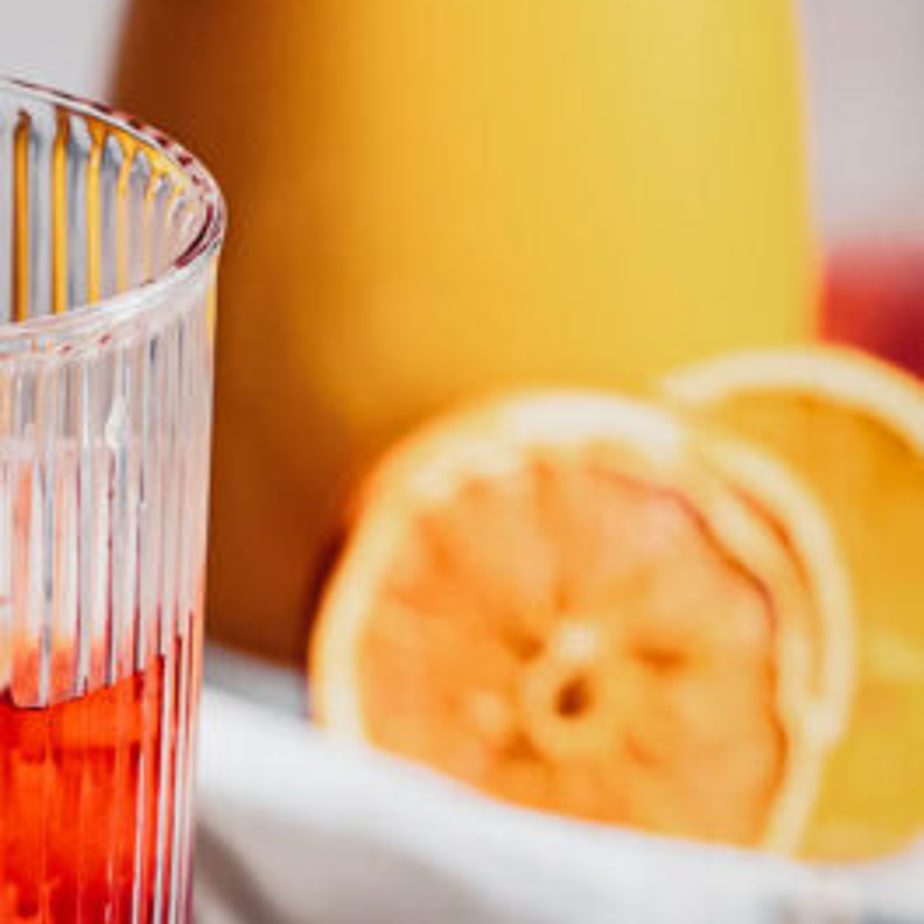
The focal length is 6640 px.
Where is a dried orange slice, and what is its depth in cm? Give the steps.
Pixel: (589, 614)
Edges: (344, 544), (845, 694)
Span in the image = √((845 − 344)² + (694 − 544)²) = 523 px
Actual span ≈ 6.3 cm
Distance from the camera = focal length × actual span ÷ span in the image = 6640 × 6.3 ÷ 523 = 80.0 cm
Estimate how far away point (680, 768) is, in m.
0.796
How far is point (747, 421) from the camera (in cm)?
81.2
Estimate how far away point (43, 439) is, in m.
0.603
